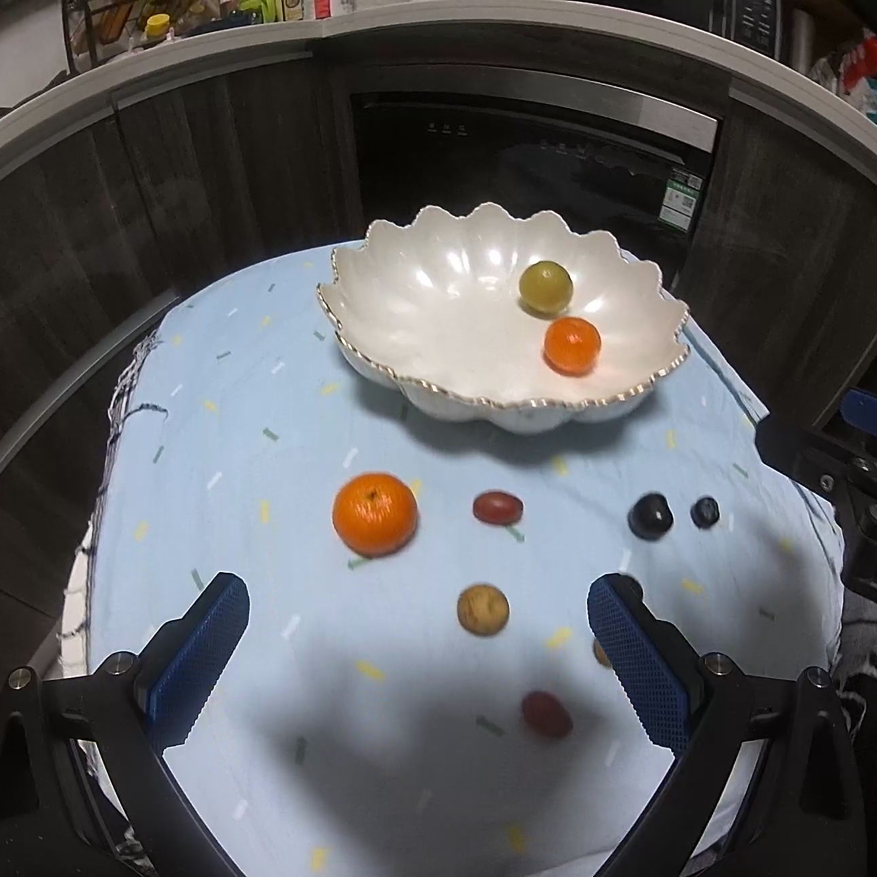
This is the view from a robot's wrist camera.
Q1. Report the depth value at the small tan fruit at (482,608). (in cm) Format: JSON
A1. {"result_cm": 18.8}

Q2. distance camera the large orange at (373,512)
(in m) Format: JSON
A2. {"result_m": 0.211}

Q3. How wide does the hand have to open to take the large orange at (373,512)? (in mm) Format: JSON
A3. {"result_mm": 46}

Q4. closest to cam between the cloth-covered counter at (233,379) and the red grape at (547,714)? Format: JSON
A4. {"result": "red grape"}

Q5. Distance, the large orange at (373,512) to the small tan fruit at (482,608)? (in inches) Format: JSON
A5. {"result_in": 2.9}

